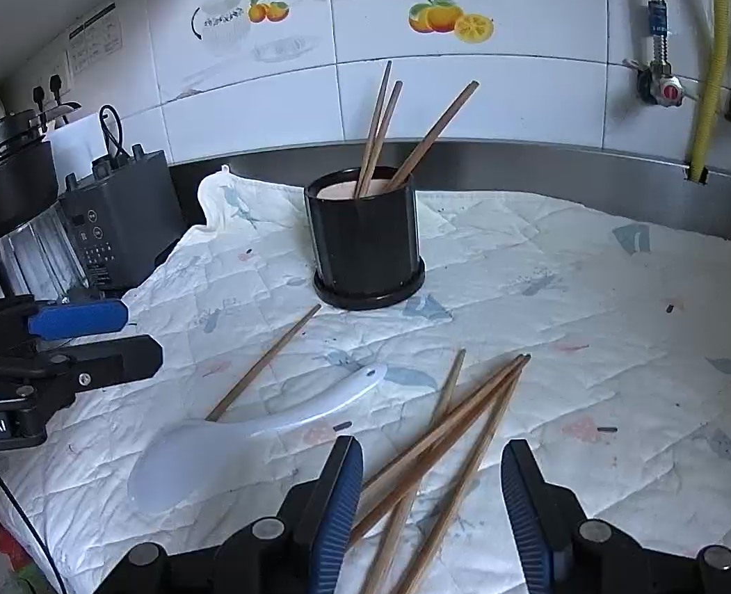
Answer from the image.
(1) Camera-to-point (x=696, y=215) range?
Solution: 15.4 inches
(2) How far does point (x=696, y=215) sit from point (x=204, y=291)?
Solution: 23.2 inches
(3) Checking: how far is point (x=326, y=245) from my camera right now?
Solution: 15.1 inches
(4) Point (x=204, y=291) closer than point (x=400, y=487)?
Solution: no
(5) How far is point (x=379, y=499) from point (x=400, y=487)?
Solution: 0.6 inches
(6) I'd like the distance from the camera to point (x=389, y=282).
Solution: 15.4 inches
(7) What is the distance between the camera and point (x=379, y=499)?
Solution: 8.9 inches
